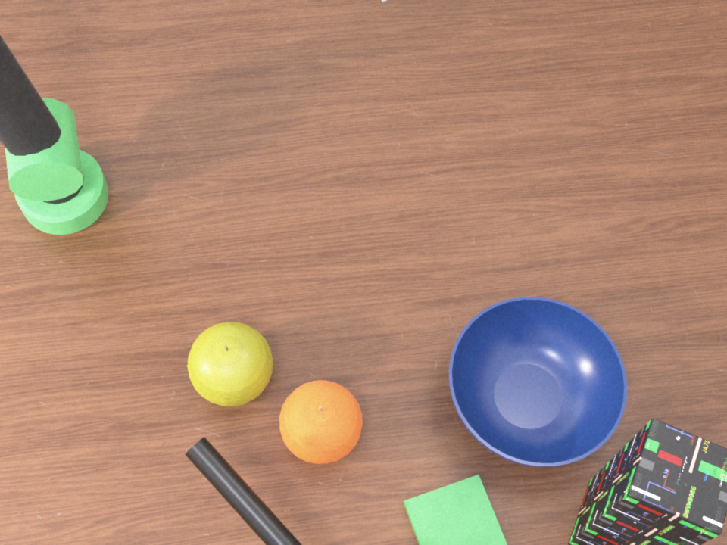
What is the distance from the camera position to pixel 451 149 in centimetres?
110.7

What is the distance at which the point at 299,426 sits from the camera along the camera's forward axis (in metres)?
0.895

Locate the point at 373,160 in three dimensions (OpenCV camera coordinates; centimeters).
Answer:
(1.1, -12.6, 109.8)

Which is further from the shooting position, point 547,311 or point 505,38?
point 505,38

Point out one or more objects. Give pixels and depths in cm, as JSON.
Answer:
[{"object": "bowl", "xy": [538, 381], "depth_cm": 98.7}]

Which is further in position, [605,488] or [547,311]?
[547,311]

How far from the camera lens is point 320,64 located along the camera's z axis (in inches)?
45.35

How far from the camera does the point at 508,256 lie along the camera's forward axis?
1.051 m

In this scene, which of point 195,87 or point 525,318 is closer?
point 525,318

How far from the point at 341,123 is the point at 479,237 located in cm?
20.8

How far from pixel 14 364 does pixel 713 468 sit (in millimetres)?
660

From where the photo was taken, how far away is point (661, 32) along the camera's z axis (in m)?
1.189

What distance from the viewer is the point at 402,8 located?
1192mm

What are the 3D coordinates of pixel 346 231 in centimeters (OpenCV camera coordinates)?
(-1.8, -4.4, 105.8)

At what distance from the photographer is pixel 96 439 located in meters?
0.951

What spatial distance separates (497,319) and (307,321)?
19.4 centimetres

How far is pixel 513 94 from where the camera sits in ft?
3.747

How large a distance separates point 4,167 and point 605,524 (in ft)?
2.384
